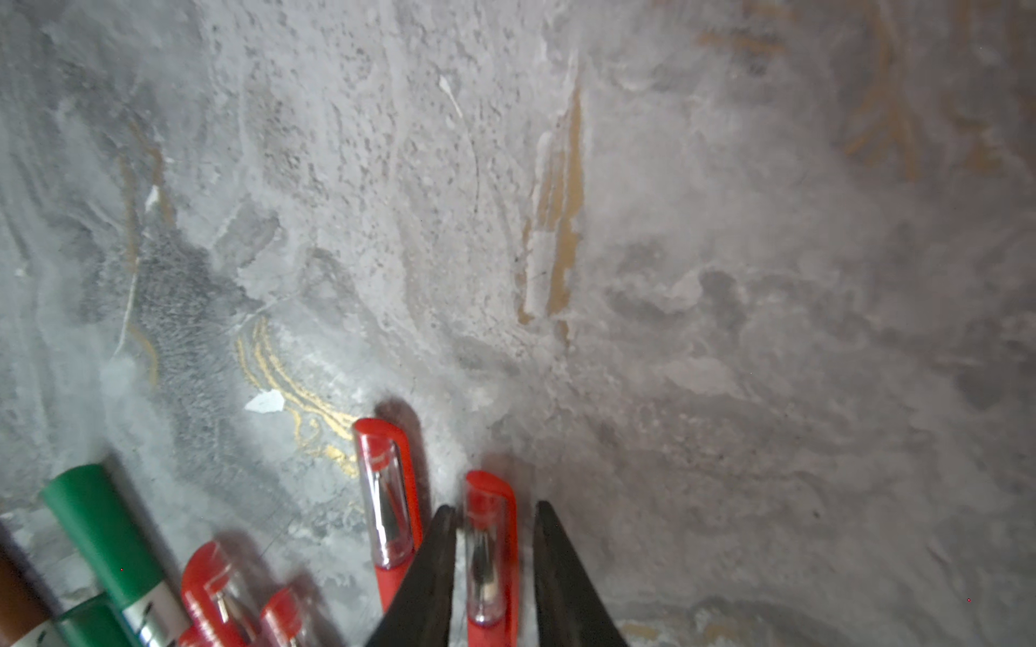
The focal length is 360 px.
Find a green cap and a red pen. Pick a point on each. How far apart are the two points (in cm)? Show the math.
Green cap: pixel (81, 495), depth: about 10.7 cm
Red pen: pixel (383, 446), depth: about 9.3 cm
Offset across the image: about 9.6 cm
Depth offset = 10.7 - 9.3 = 1.4 cm
Distance = sqrt(offset across the image^2 + depth offset^2) = sqrt(9.6^2 + 1.4^2) = 9.7 cm
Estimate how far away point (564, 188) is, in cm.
8.5
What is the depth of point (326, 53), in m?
0.089
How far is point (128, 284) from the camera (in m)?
0.106
